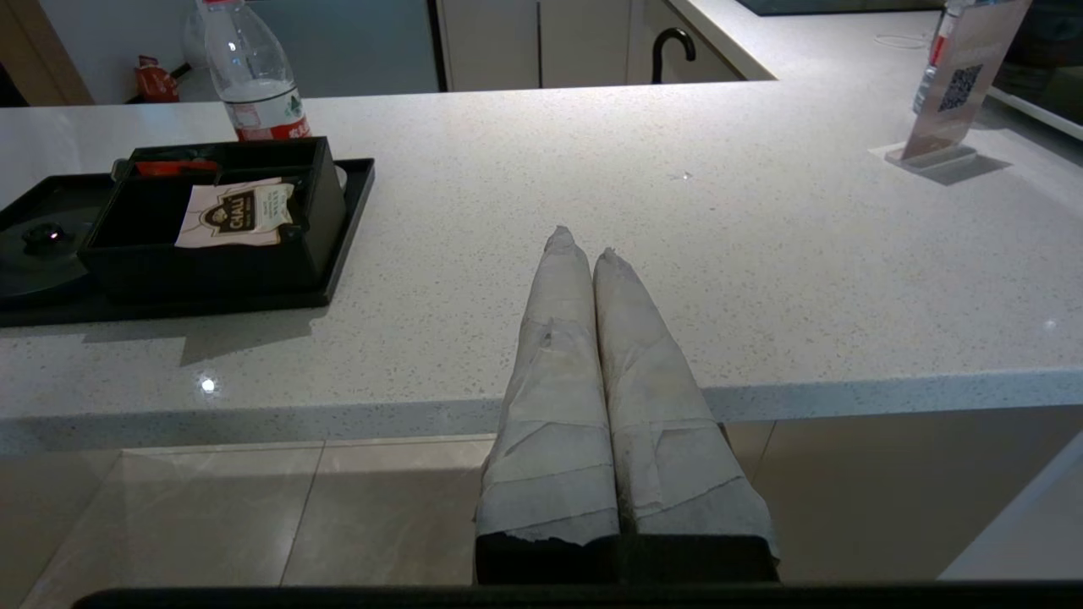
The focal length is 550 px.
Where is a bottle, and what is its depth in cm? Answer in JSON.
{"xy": [246, 57], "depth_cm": 44.9}
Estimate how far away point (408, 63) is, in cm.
211.2
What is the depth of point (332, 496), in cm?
122.8
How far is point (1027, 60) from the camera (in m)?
0.66
